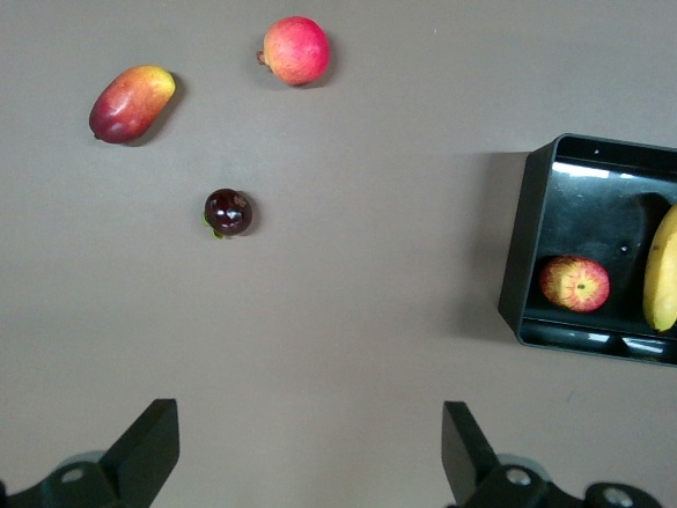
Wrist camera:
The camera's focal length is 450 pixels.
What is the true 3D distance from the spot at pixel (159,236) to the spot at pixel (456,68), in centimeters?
approximately 45.4 cm
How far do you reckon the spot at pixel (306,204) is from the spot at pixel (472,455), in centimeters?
approximately 50.6 cm
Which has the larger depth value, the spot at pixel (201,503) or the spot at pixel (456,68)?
the spot at pixel (201,503)
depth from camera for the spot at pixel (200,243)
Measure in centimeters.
approximately 61.6 cm
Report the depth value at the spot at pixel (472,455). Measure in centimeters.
approximately 11.6 cm
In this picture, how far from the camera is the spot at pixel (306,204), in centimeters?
approximately 60.2 cm
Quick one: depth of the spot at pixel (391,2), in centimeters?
approximately 56.5 cm
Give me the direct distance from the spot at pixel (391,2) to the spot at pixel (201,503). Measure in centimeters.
approximately 75.7 cm
